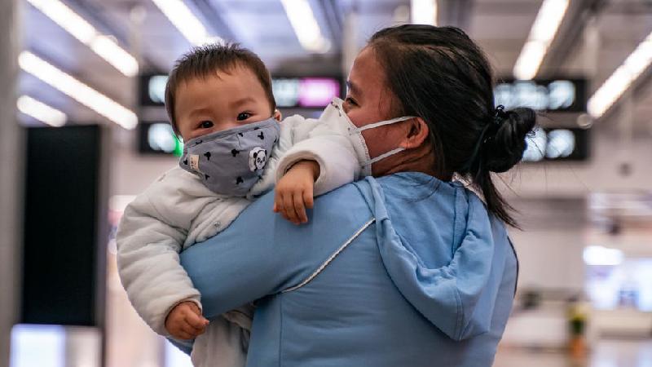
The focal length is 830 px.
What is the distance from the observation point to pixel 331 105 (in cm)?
136

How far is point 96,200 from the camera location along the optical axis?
3000 millimetres

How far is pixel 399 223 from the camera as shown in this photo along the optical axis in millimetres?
1191

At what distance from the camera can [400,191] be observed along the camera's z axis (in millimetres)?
1235

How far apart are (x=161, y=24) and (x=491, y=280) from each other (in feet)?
28.7

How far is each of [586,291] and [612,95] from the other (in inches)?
168

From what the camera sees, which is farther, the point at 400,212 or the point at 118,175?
the point at 118,175

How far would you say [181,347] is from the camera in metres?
1.38

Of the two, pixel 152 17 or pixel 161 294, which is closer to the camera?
pixel 161 294

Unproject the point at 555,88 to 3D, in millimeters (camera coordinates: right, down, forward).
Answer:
(1988, -823, 7203)

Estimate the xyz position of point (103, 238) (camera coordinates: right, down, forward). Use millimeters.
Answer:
(-802, 198, 2990)

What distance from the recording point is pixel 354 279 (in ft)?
3.75

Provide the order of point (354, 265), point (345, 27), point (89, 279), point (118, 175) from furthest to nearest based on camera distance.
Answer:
point (118, 175) > point (345, 27) > point (89, 279) > point (354, 265)

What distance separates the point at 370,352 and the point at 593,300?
17530 millimetres

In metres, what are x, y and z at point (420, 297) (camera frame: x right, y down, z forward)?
(0.13, 0.15, 1.13)

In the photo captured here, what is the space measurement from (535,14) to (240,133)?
28.1 ft

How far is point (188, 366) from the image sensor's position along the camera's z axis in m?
8.40

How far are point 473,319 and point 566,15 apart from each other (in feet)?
27.3

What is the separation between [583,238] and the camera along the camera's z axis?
15.5m

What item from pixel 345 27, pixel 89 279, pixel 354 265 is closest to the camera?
pixel 354 265

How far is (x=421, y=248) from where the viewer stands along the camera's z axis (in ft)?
3.92

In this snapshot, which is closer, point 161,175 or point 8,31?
point 161,175

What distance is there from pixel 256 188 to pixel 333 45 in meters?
9.56
